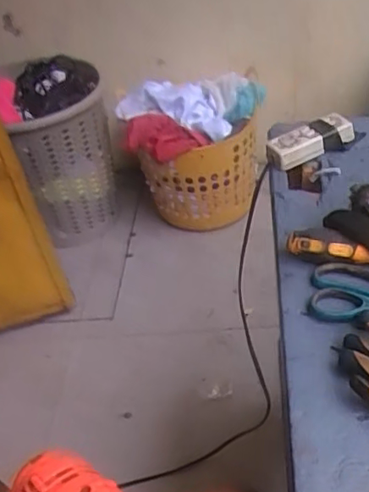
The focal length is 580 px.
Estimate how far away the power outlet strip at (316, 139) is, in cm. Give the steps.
Opposite edges: (266, 158), (352, 123)
Actual span: about 12.0 cm
Apparent span = sqrt((352 - 266)^2 + (158 - 123)^2) = 93 px
Distance from the camera = focal length * actual span / apparent span = 580 * 12.0 / 93 = 74.8 cm
